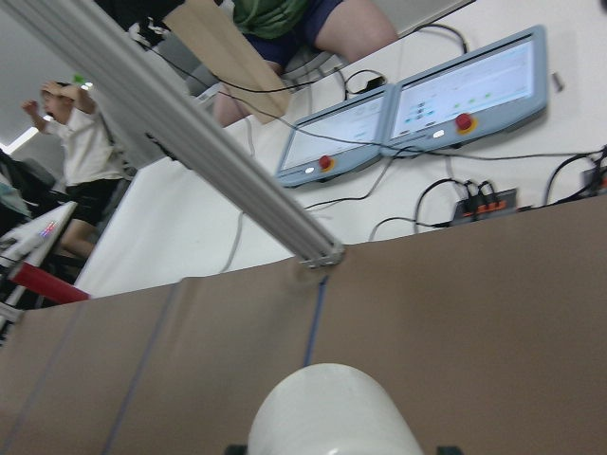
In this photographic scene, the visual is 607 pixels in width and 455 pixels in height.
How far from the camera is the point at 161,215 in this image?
1.44m

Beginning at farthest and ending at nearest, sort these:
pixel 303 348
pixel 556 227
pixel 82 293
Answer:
pixel 82 293
pixel 303 348
pixel 556 227

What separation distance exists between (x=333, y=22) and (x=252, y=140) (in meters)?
0.45

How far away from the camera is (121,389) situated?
2.713ft

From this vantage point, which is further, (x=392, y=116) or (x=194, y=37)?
(x=194, y=37)

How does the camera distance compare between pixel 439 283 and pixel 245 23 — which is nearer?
pixel 439 283

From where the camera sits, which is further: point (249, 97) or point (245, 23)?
point (245, 23)

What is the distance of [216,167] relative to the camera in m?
0.52

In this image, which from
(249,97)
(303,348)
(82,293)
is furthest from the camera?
(82,293)

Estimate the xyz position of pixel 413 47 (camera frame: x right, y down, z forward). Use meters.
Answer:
(0.264, -0.435, 1.070)

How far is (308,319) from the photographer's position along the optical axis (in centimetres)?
63.7

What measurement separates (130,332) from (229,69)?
73.2 centimetres

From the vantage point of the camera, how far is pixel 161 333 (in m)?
0.85

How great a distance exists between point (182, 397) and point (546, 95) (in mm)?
763

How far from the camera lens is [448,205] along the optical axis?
0.74 metres

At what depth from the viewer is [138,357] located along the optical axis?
84.9 cm

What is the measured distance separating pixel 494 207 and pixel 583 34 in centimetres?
39.3

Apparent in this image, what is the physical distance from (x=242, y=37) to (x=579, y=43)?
31.83 inches

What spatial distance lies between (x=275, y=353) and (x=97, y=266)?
1115mm

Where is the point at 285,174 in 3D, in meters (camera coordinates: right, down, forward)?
(-0.047, -0.123, 1.051)

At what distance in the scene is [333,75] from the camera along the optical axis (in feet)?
4.08

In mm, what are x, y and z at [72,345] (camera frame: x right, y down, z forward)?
(-560, 289, 1057)

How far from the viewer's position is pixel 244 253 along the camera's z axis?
102.6 centimetres
